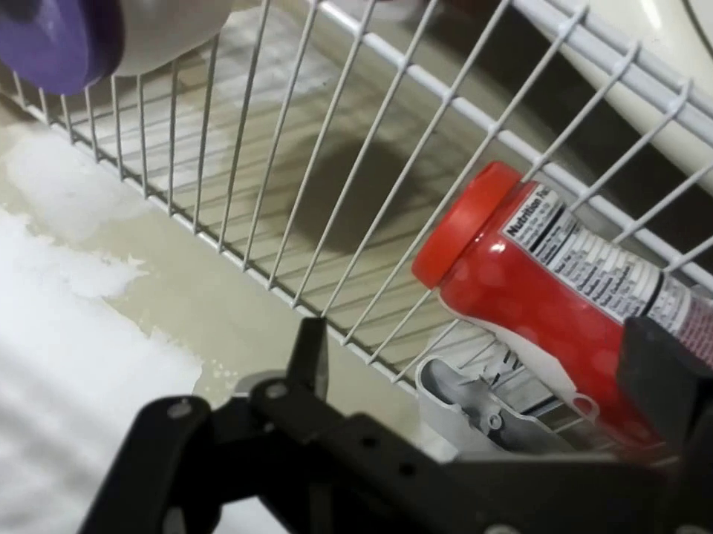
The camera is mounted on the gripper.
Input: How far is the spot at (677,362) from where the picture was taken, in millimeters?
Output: 128 millimeters
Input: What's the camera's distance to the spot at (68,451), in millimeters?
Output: 370 millimeters
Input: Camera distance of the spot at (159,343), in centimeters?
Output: 42.6 centimeters
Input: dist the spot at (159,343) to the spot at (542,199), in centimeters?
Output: 32.1 centimeters
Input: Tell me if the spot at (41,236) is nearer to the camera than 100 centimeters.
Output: Yes
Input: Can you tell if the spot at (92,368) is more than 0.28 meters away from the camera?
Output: Yes
